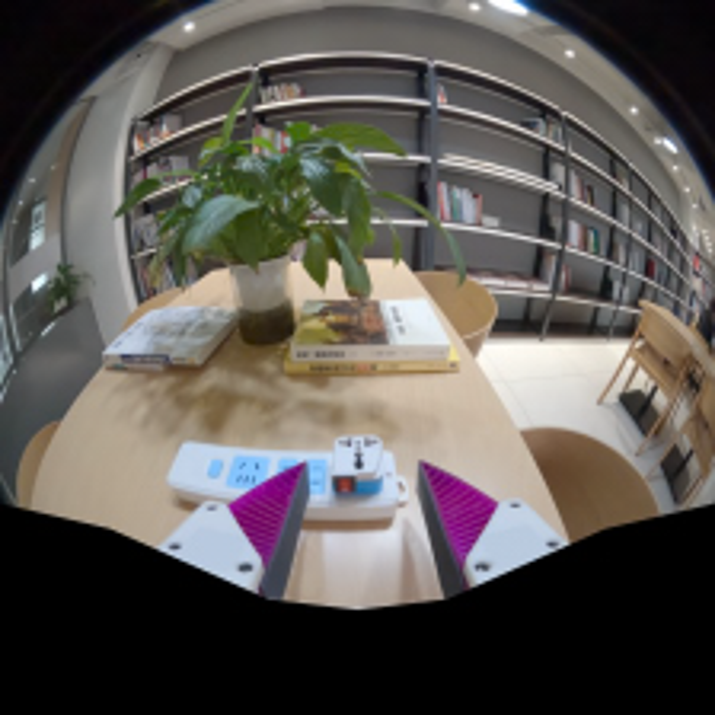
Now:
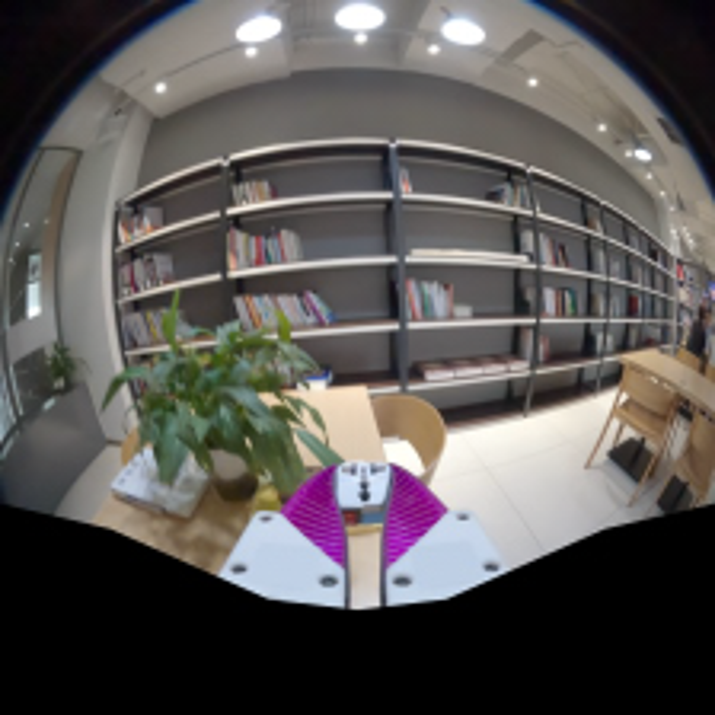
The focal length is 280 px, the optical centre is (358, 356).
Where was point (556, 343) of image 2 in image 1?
[577, 277]
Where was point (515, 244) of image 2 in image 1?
[545, 174]
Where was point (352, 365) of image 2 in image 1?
hidden
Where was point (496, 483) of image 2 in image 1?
[513, 398]
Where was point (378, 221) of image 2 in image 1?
[411, 127]
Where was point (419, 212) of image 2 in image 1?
[454, 125]
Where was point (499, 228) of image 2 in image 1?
[530, 157]
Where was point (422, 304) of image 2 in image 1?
[451, 207]
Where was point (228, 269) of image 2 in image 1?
hidden
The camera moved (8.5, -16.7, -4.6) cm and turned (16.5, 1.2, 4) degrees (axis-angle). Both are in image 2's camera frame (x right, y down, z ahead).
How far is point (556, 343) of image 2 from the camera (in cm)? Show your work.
Same point in image 1: (577, 277)
Lens distortion: too large to triangulate
Depth by eye ≈ 214.7 cm
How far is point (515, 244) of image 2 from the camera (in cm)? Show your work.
Same point in image 1: (545, 174)
Lens distortion: too large to triangulate
Depth by eye ≈ 189.2 cm
